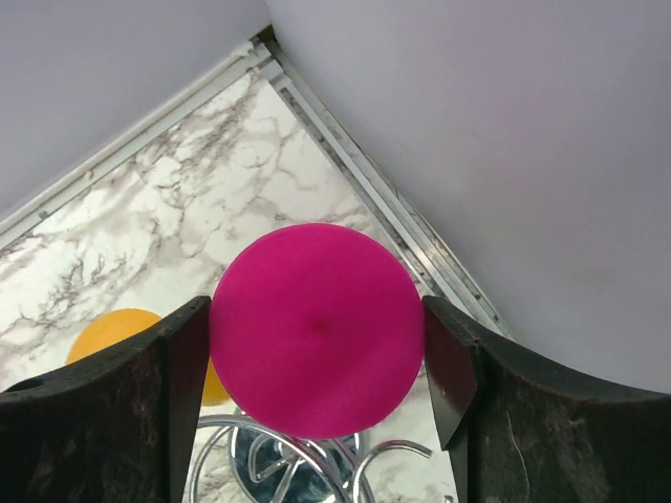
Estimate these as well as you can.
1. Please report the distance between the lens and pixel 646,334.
Estimated at 24.1cm.
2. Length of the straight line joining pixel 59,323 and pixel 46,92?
Approximately 25.8cm.
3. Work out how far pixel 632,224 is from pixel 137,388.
Just about 21.5cm.
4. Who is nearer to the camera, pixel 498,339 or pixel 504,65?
Pixel 498,339 is in front.
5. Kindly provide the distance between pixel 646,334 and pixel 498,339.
About 20.4cm, straight-line.
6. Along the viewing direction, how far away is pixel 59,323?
About 48.4cm.
